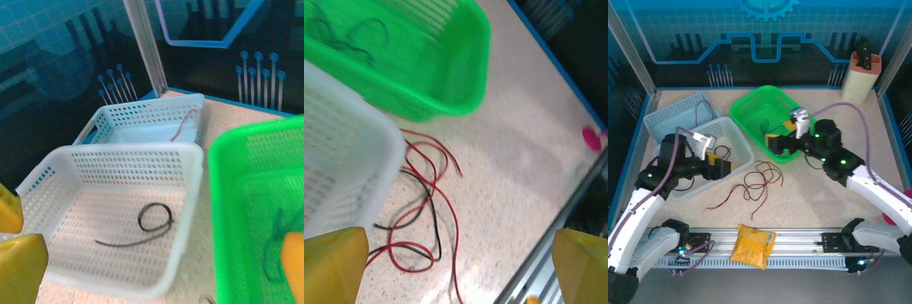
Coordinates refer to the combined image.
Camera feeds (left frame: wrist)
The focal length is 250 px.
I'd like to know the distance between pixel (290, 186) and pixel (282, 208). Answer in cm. 5.2 cm
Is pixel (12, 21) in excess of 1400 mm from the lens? No
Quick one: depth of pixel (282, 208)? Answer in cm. 39.4 cm
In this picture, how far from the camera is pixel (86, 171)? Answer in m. 0.559 m
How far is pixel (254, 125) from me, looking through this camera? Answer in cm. 42.7 cm
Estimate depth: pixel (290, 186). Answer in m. 0.420 m
